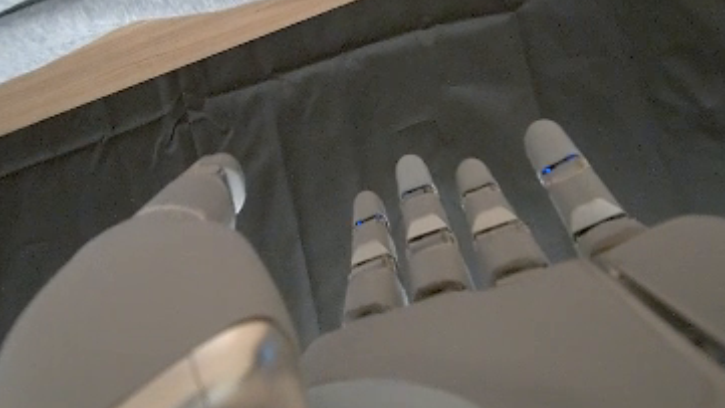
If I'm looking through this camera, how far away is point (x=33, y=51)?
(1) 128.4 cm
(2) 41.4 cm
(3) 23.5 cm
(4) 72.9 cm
(3)

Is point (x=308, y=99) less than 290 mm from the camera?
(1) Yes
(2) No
(2)

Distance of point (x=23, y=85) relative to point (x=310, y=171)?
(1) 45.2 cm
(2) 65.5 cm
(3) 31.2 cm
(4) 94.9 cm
(3)

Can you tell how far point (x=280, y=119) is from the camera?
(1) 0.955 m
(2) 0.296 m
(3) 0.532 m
(3)

